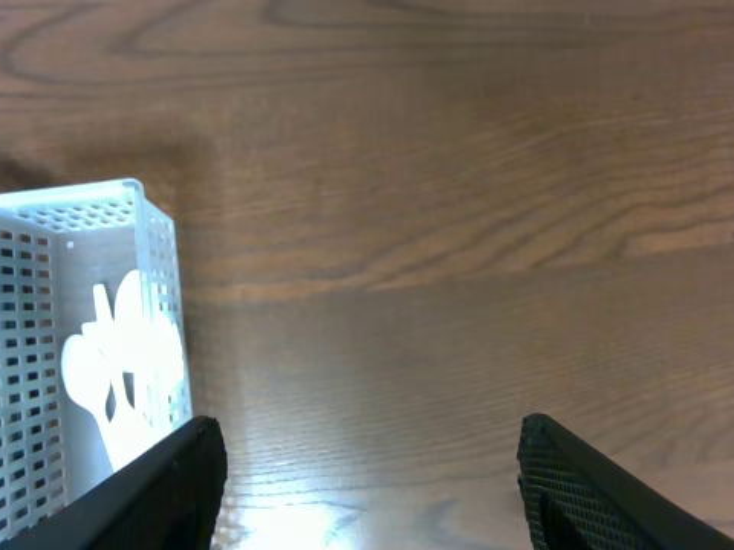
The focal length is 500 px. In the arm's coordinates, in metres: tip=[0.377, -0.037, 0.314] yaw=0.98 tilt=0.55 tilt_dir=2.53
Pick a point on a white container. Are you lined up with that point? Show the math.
White container: pixel (58, 239)
Going straight down, the gripper lands at: (358, 360)
Error right in the image ≈ -0.256 m
Error up in the image ≈ 0.099 m
Image right, in the arm's axes = (cos(yaw), sin(yaw)) = (cos(0.98), sin(0.98)) = (0.557, 0.830)
Image up, in the arm's axes = (-sin(yaw), cos(yaw)) = (-0.830, 0.557)
Move = error right × image right + error up × image up = -0.256 × (0.557, 0.830) + 0.099 × (-0.830, 0.557) = (-0.225, -0.157) m
New position = tip + move = (0.377, -0.037) + (-0.225, -0.157) = (0.152, -0.194) m
Distance to move = √((-0.225)² + (-0.157)²) = 0.274 m
Lined up (within 0.02 m)? 0.274 ≥ 0.02, so no
